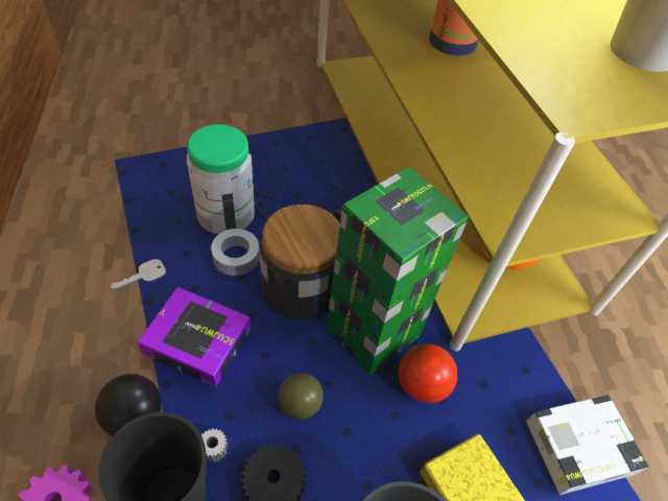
From where the picture was taken, the key at (145,273) is about 0.62 m away.
From where the picture was taken, the spot at (427,275) is about 0.47 m away.
From where the picture was taken, the spot at (60,425) is about 0.51 m away.
From where the picture was taken, the box at (586,444) is about 0.51 m away.
